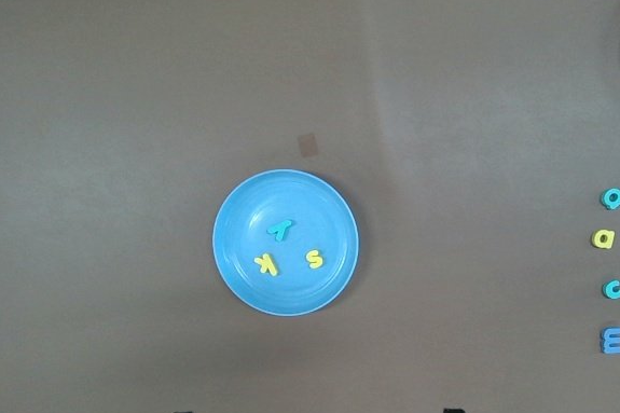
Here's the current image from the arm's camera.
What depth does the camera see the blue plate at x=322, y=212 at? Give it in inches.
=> About 22.6 inches.
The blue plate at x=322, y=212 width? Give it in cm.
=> About 19.9 centimeters.
